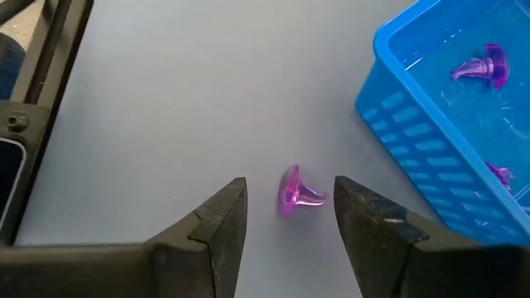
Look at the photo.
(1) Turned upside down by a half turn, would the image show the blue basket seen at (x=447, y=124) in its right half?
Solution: no
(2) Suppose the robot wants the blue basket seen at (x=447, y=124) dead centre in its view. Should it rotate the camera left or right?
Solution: right
